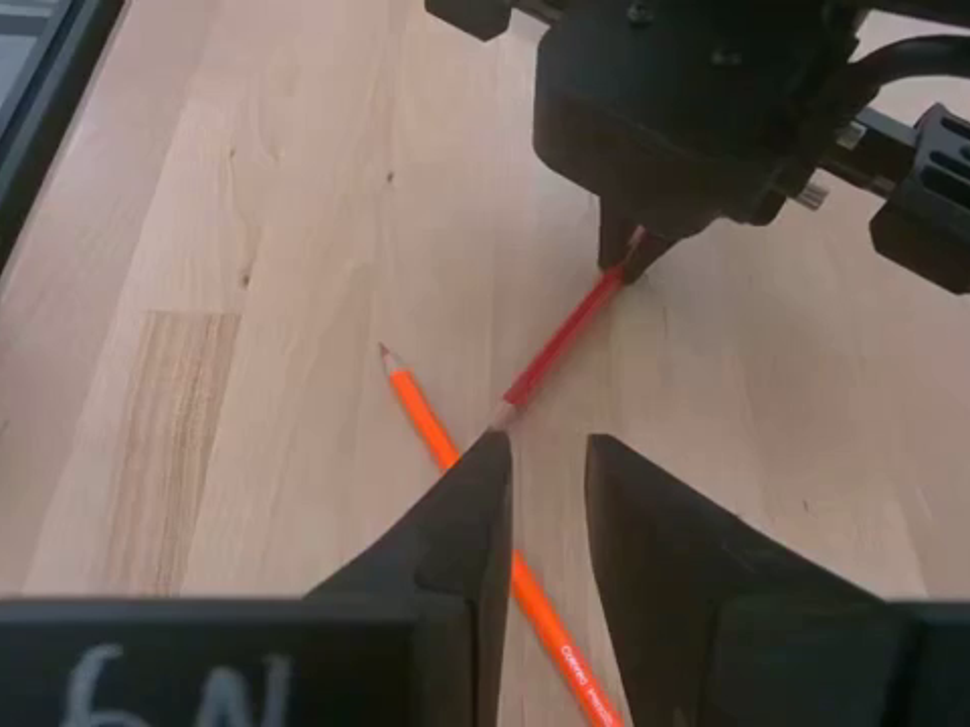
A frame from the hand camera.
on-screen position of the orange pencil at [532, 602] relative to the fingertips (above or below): below
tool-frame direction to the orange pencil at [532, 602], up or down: down
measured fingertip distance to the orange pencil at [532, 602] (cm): 10.7
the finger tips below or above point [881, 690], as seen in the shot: above
